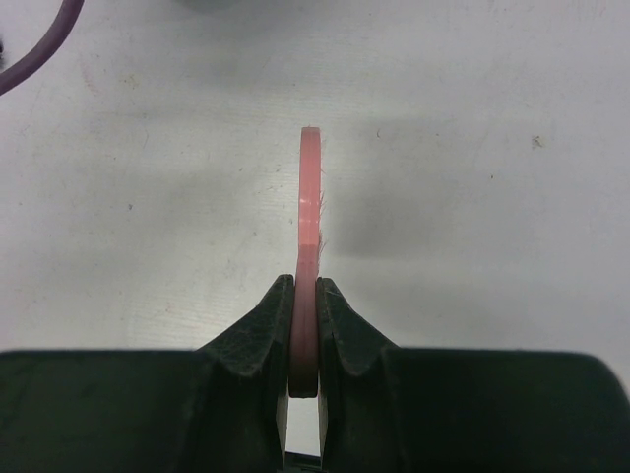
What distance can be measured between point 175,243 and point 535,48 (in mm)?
385

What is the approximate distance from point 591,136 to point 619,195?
0.059 m

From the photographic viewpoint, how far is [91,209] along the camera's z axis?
393mm

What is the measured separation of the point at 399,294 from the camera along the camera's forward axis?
36.2 centimetres

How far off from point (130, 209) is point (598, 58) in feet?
1.519

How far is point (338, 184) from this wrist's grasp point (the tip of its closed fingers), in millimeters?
230

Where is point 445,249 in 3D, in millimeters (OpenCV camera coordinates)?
(122, 14, 358)

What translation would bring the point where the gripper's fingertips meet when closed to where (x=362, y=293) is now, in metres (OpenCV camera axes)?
(0.050, 0.036, 0.216)

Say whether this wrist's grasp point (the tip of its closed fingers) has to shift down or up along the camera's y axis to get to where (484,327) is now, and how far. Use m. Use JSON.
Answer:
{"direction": "down", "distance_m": 0.066}

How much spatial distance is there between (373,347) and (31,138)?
0.462 metres

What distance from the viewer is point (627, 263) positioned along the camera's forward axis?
1.121 ft

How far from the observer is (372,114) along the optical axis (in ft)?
1.198

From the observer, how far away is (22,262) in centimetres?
40.1

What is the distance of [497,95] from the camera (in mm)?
354

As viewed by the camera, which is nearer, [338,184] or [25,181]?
[338,184]

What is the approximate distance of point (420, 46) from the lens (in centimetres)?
36.1

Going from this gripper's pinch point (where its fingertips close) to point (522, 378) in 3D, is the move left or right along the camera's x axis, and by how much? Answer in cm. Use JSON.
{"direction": "right", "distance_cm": 2.1}

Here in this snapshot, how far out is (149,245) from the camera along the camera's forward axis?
387mm

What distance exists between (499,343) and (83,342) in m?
0.409

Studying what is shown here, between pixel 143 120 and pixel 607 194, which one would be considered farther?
pixel 143 120

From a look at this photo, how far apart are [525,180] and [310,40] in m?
0.240

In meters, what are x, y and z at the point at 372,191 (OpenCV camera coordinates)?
(0.056, -0.041, 0.365)

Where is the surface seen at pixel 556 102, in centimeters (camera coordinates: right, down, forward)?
(22.2, -12.0, 34.8)

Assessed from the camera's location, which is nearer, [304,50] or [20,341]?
[304,50]

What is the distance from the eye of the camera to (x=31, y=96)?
40.1 cm
